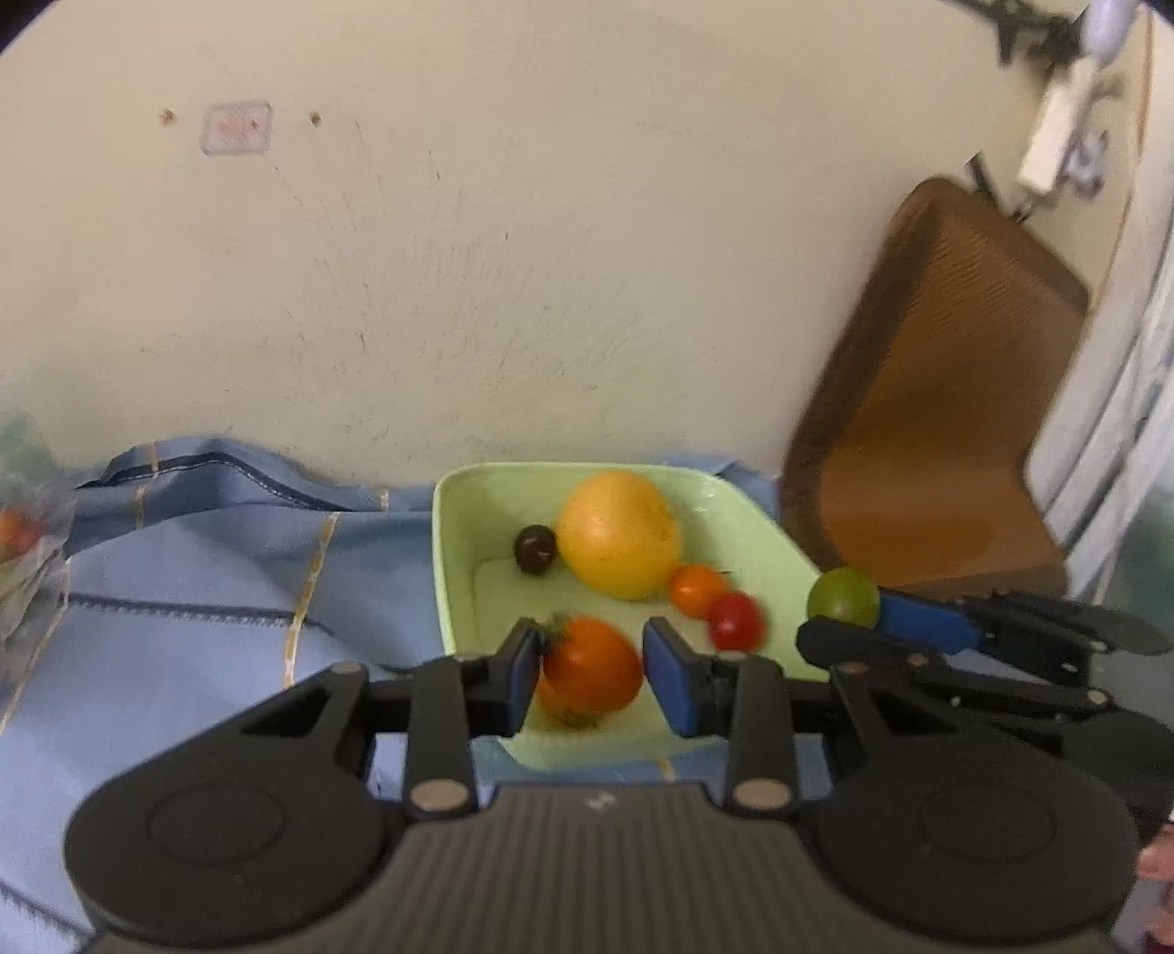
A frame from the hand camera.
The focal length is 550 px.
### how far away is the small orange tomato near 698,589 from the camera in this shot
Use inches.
10.5

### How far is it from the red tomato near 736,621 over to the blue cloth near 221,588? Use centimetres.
24.5

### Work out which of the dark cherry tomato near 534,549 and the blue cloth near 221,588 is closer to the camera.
blue cloth

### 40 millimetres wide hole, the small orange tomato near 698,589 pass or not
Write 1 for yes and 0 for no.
1

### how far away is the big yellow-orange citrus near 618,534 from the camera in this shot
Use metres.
0.252

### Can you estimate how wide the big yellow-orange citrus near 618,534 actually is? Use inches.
2.5

